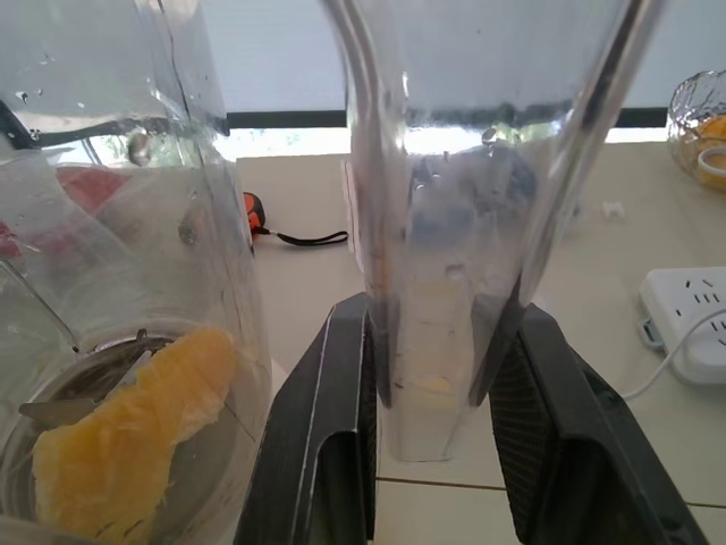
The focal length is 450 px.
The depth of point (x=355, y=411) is 6 centimeters.
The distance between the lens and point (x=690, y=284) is 33 centimeters.
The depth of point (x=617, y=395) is 6 centimeters.
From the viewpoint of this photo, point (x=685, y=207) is 43 centimeters away.
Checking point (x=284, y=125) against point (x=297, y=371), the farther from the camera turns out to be point (x=284, y=125).
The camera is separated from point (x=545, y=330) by 7 centimeters.
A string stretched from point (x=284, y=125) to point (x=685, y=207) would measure 57 centimeters.
